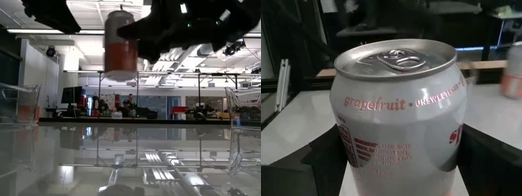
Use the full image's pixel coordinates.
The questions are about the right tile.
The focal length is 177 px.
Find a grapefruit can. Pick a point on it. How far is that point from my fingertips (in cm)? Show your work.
Where the fingertips would meet: pixel (401, 128), depth ≈ 10.9 cm
Grapefruit can: pixel (398, 111), depth ≈ 6.7 cm
Forward = object depth - fingertip depth = 6.7 - 10.9 = -4.2 cm
Right of the fingertips ≈ -0.5 cm
Down from the fingertips ≈ -1.4 cm
Straight-line distance = √(forward² + right² + down²) = √((-4.2)² + (-0.5)² + (-1.4)²) = 4.5 cm
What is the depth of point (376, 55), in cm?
9.0
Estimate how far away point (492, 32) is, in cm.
219.1
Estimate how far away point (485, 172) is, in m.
0.070
